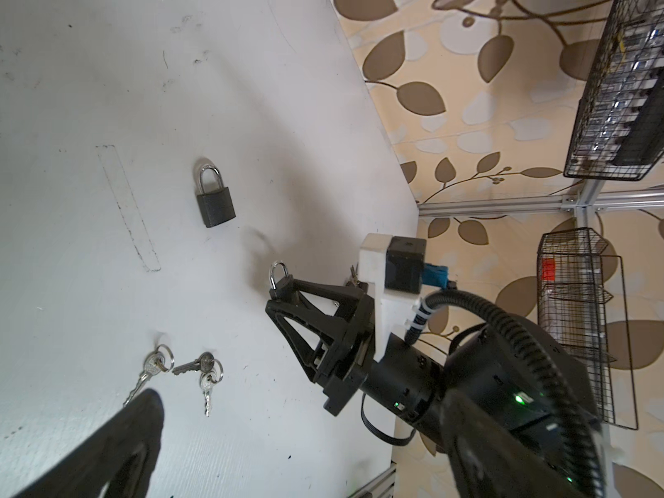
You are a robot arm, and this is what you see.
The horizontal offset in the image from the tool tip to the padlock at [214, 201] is 3.0 in to the left.
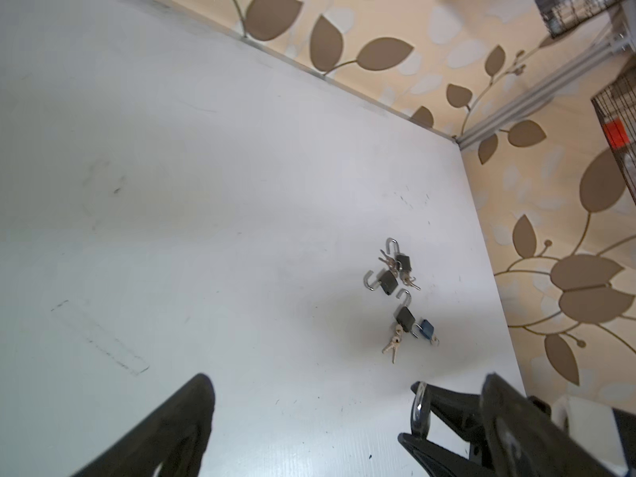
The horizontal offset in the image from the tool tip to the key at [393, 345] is 3.1 in to the right.
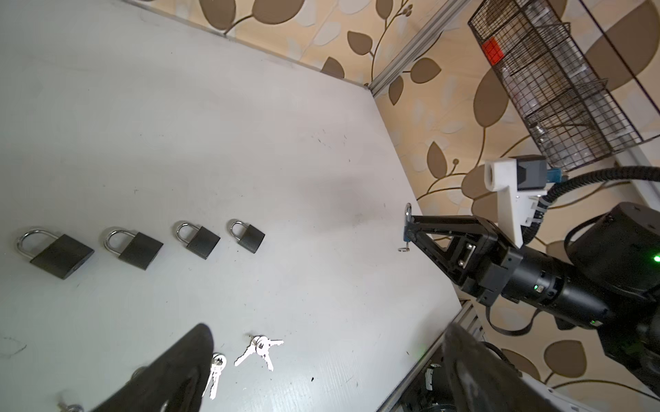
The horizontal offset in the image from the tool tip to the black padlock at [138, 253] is 8.3 in to the left.
